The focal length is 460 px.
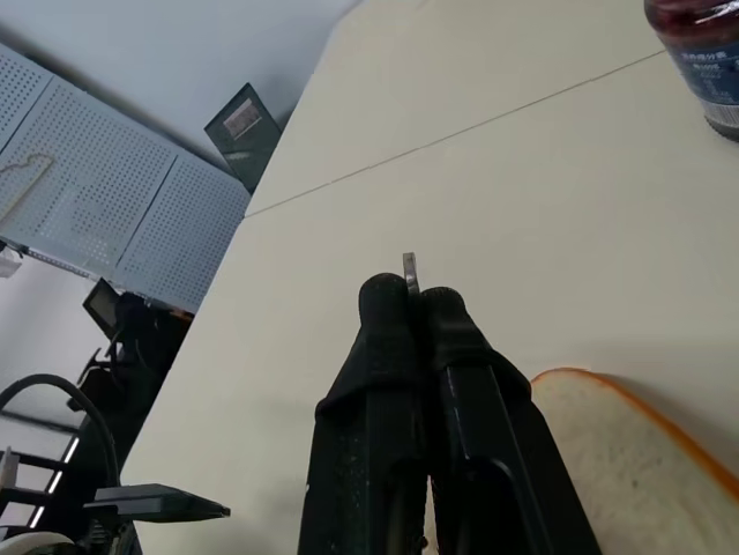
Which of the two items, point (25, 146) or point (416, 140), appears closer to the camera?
point (416, 140)

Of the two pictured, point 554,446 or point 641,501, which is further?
point 641,501

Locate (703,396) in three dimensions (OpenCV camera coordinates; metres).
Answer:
(0.103, 0.037, 0.138)

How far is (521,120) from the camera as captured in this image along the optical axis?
0.27 metres

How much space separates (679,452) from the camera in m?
0.13

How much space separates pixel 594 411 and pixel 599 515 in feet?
0.11

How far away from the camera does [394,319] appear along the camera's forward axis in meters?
0.08

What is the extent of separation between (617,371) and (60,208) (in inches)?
56.61

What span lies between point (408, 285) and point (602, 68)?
0.715ft

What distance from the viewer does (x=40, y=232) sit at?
1214 millimetres

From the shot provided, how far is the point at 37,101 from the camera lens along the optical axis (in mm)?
1203

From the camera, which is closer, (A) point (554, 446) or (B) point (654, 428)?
(A) point (554, 446)

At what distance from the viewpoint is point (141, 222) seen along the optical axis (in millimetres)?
1337

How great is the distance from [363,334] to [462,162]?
248mm

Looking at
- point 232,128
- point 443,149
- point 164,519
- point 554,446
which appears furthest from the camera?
point 232,128

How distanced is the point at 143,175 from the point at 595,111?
4.498ft

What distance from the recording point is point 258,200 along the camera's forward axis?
64.5cm

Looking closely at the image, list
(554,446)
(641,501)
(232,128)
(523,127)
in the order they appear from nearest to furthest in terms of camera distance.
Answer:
(554,446)
(641,501)
(523,127)
(232,128)

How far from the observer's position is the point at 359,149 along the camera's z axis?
1.472 feet

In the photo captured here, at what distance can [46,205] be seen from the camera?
3.996ft

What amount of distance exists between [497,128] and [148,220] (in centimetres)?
128.9

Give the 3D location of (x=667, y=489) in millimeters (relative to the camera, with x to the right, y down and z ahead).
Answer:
(88, 62, 130)

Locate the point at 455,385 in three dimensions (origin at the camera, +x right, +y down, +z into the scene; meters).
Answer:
(0.013, 0.015, 0.064)
